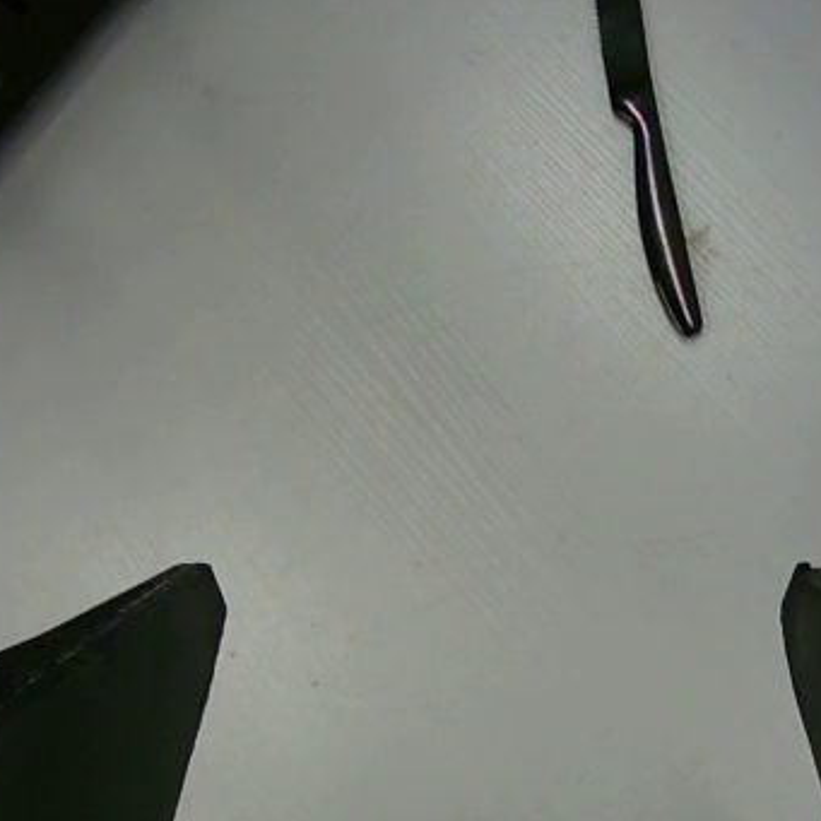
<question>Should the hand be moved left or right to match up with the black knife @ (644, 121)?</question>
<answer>right</answer>
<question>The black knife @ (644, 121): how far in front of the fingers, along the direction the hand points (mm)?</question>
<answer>285</answer>
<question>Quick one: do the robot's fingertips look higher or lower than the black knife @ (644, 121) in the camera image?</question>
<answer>lower</answer>
